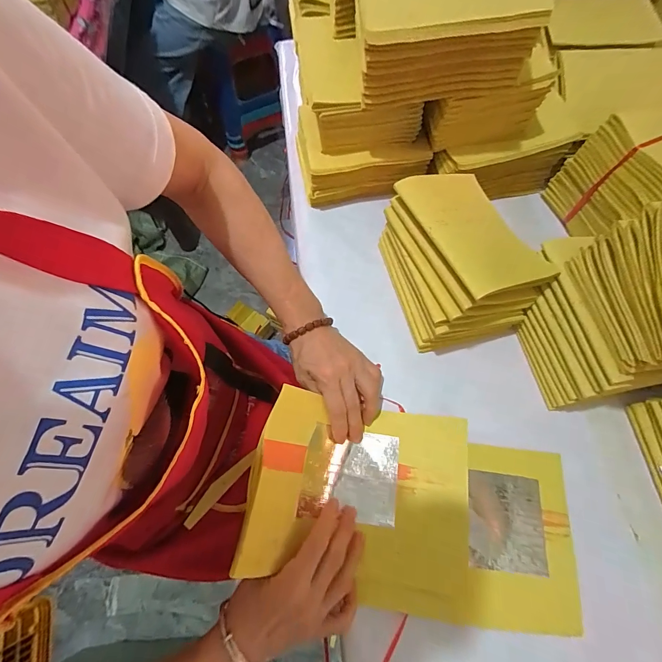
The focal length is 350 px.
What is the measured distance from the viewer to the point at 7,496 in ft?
0.506

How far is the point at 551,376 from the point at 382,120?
0.351 meters

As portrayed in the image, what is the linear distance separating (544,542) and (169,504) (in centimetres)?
39.7

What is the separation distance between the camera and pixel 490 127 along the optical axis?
0.424 meters

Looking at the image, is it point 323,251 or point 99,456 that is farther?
point 323,251

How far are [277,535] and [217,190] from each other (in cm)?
31.1

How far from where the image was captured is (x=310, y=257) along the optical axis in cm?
51.4

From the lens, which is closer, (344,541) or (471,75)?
(344,541)

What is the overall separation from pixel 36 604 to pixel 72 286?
4.650 ft

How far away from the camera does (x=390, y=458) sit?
0.370m

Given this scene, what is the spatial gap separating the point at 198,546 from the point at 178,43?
1.565 m

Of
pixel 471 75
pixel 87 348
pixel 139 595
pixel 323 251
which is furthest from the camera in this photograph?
pixel 139 595

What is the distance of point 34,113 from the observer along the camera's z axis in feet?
0.541

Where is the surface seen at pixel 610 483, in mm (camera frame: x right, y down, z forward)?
(299, 164, 374)

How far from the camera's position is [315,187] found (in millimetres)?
468

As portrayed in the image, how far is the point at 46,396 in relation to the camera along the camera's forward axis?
16.8 cm

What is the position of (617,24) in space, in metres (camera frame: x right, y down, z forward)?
(0.402, -0.430, 0.490)

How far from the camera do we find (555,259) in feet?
1.207

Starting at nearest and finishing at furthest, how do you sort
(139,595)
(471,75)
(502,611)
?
(502,611), (471,75), (139,595)

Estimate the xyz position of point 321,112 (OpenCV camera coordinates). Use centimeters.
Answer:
(-1.0, -24.6, 39.3)

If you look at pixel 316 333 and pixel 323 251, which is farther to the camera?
pixel 323 251

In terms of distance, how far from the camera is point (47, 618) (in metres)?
1.062

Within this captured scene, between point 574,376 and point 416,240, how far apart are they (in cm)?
21.5
